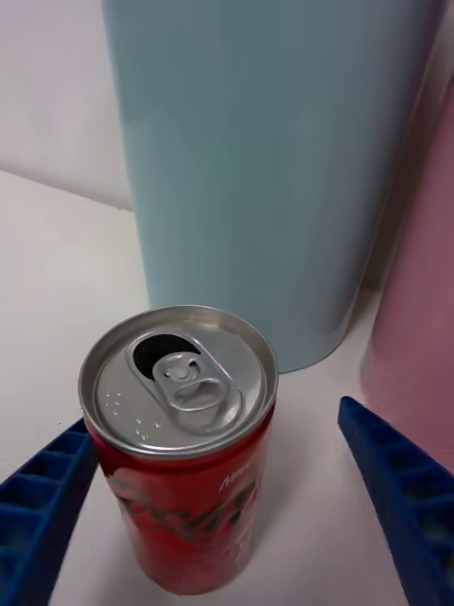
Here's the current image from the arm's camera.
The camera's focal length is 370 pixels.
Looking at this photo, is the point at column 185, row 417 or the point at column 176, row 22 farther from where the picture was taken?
The point at column 176, row 22 lies farther out.

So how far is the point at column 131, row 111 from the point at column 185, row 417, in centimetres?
They're about 14.1cm apart.

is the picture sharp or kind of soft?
kind of soft and a bit grainy

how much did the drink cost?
i can't tell the price from this photo.

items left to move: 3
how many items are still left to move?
there are 3 items left to move.

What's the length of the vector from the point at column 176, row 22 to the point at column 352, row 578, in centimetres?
roughly 22.0cm

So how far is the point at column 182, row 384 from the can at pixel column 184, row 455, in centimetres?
That's roughly 1.9cm.

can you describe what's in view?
an opened red soda can with a silver top sits on a white surface between two dark blue gripper fingers. behind it is a tall, smooth light blue object with a rounded shape, and a pink one is partly visible on the right.

